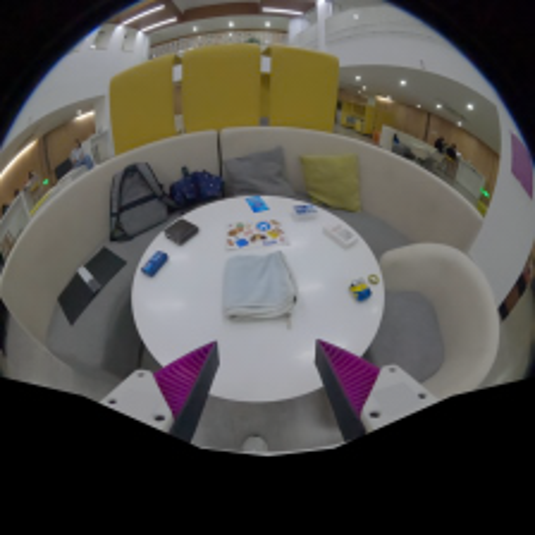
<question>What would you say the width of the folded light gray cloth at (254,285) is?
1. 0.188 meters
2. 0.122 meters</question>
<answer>1. 0.188 meters</answer>
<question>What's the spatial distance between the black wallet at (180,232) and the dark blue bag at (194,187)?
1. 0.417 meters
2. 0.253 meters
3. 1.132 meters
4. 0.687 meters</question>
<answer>4. 0.687 meters</answer>
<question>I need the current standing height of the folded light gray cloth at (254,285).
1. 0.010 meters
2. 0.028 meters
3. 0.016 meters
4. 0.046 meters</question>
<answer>4. 0.046 meters</answer>
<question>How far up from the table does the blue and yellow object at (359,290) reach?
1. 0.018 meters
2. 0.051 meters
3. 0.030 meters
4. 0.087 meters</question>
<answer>3. 0.030 meters</answer>
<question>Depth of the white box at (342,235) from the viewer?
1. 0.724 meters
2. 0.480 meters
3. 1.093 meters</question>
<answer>1. 0.724 meters</answer>
